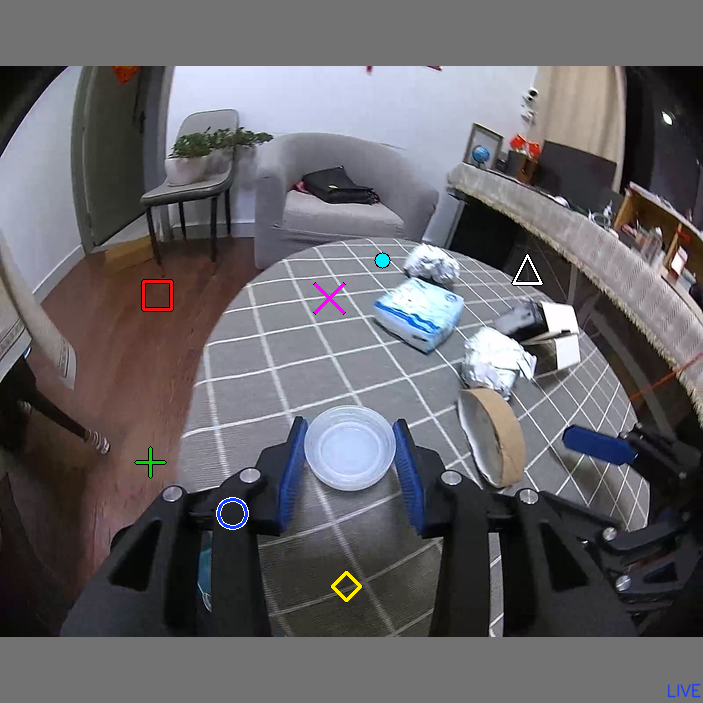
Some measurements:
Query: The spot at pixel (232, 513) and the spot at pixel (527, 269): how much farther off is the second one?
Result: 126.3cm
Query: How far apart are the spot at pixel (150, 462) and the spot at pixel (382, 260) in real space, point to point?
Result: 72.0cm
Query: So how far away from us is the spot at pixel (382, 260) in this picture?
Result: 29.6cm
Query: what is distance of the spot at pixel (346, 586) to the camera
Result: 8.6cm
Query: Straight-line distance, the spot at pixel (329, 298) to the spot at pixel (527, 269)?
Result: 162.4cm
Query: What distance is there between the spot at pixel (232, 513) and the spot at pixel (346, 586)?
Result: 7.1cm
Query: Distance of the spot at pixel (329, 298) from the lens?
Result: 22.5cm
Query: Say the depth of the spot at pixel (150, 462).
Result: 52.6cm
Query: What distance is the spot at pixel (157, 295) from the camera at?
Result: 97.0cm
